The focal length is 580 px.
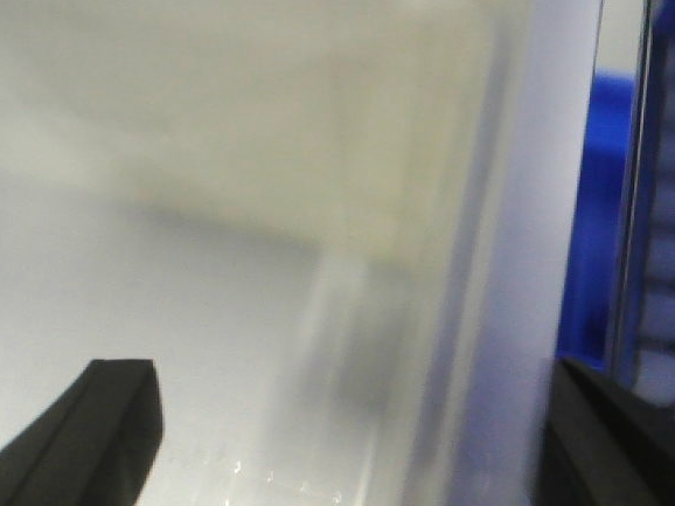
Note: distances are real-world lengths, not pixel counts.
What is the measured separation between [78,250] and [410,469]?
29.1 cm

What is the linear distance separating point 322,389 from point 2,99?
0.22 metres

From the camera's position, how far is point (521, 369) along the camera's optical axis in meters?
0.12

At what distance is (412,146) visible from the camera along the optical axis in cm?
21.6

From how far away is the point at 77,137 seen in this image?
0.956 ft

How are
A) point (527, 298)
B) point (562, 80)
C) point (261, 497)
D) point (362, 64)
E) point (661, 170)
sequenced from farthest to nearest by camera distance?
point (661, 170) → point (261, 497) → point (362, 64) → point (562, 80) → point (527, 298)

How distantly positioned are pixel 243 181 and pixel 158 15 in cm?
9.8

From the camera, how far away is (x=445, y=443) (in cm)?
11.4

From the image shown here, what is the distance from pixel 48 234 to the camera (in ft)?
1.16

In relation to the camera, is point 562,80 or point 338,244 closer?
point 562,80

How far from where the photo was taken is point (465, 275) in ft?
0.45

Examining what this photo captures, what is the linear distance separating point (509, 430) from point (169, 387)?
0.25m

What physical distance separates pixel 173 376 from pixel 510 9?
0.836 ft

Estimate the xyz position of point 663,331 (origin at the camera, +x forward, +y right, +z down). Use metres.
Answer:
(0.333, 0.185, 0.044)

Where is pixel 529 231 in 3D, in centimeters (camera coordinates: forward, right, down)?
(13.9, 4.6, -0.5)

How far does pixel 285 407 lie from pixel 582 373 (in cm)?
22.5

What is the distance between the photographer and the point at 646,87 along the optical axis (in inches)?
15.65

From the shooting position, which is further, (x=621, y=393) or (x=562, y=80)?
(x=562, y=80)

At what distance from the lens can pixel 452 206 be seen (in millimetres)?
153

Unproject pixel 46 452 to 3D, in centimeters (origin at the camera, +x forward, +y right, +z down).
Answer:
(8.5, -4.3, 2.9)

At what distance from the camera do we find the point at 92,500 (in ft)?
0.27

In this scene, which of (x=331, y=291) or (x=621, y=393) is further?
(x=331, y=291)

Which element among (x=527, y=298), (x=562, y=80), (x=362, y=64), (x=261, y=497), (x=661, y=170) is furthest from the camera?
(x=661, y=170)
